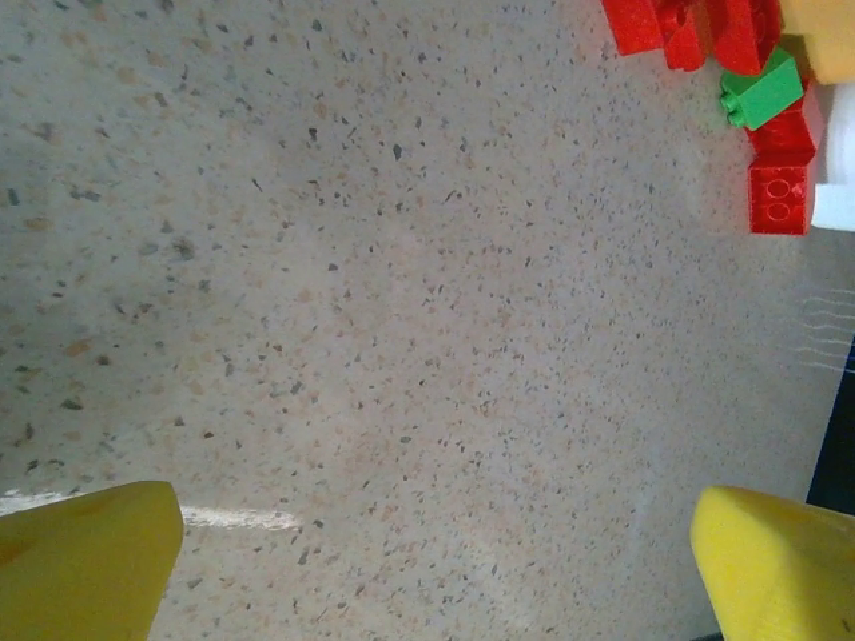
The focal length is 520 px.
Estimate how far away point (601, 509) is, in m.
0.278
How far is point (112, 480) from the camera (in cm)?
11.8
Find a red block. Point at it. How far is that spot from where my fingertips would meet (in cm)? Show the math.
Where the fingertips would meet: at (434, 510), depth ≈ 9.3 cm
Red block: at (782, 179), depth ≈ 32.1 cm
Ahead = object depth - fingertip depth = 32.1 - 9.3 = 22.8 cm
Right of the fingertips ≈ 22.0 cm
Down from the fingertips ≈ -12.2 cm
Straight-line distance = √(ahead² + right² + down²) = √(22.8² + 22.0² + (-12.2)²) = 34.0 cm
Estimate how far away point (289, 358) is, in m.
0.142
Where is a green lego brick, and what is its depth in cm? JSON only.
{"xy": [752, 99], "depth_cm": 27.6}
